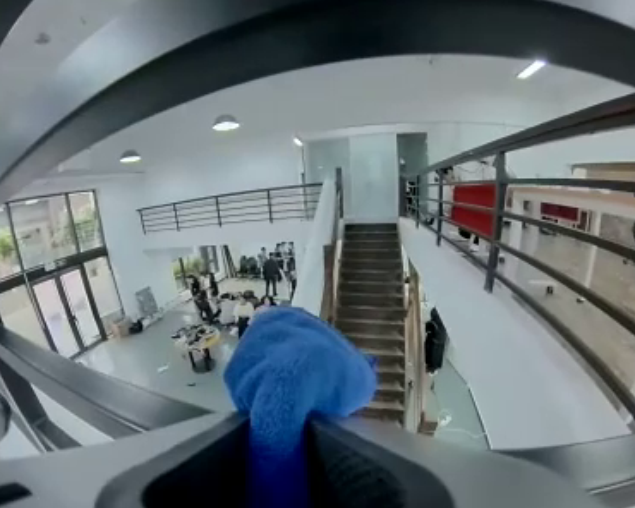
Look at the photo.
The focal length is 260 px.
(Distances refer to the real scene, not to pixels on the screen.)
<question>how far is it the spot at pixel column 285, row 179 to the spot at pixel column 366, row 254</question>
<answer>110.1 inches</answer>
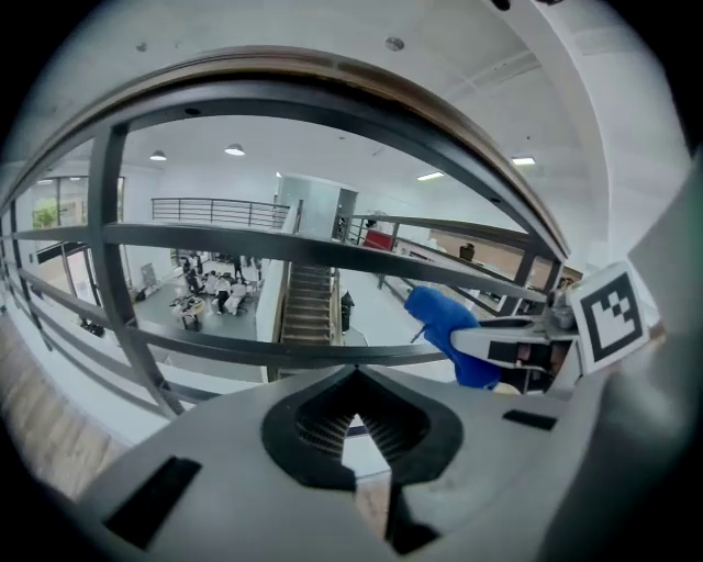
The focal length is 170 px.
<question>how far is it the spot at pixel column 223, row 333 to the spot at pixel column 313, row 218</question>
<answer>224.8 inches</answer>
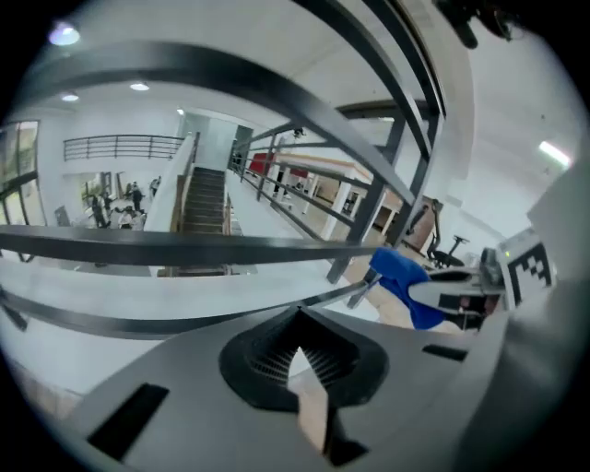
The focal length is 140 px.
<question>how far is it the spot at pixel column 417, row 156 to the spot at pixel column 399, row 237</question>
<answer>173.4 inches</answer>
